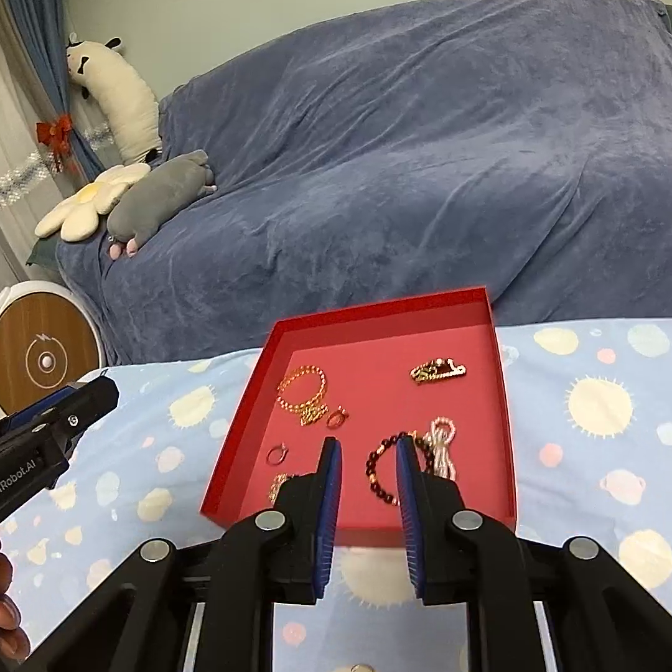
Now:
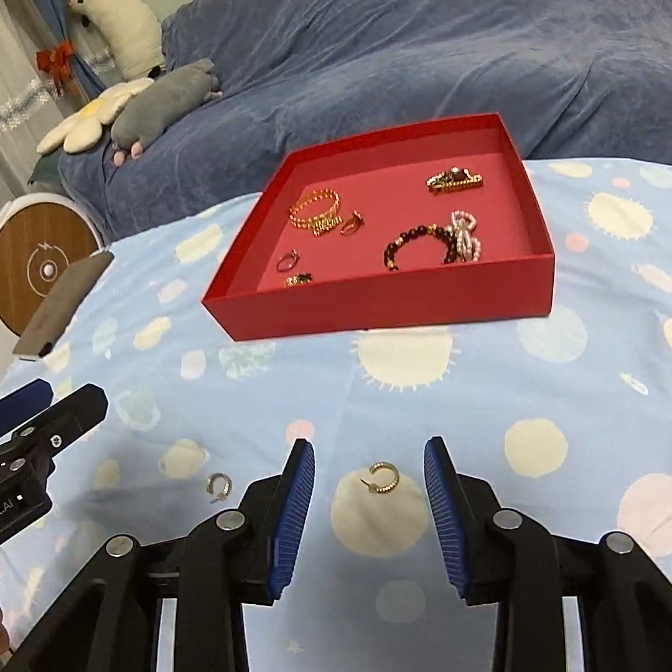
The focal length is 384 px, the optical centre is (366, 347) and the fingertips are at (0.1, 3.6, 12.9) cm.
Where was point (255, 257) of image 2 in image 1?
[246, 445]
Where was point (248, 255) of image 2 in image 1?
[241, 445]
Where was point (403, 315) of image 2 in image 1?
[383, 537]
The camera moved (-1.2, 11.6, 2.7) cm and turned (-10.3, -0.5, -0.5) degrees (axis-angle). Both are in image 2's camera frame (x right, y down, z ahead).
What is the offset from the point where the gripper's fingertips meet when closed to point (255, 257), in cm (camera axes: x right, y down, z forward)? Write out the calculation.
In image 1: (246, 445)
Lens distortion: too large to triangulate
Depth ~ 33.0 cm
Right of the camera ~ -10.1 cm
Down from the camera ~ -8.1 cm
From the fingertips = (right, down, depth) - fingertips = (-10.1, -8.1, 33.0) - (0.1, 3.6, 12.9) = (-10.2, -11.7, 20.1) cm
Between the fingers? no
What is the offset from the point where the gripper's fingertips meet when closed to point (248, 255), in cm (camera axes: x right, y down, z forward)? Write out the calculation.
In image 1: (241, 445)
Lens distortion: too large to triangulate
Depth ~ 32.1 cm
Right of the camera ~ -10.4 cm
Down from the camera ~ -8.1 cm
From the fingertips = (right, down, depth) - fingertips = (-10.4, -8.1, 32.1) - (0.1, 3.6, 12.9) = (-10.5, -11.7, 19.2) cm
Between the fingers? no
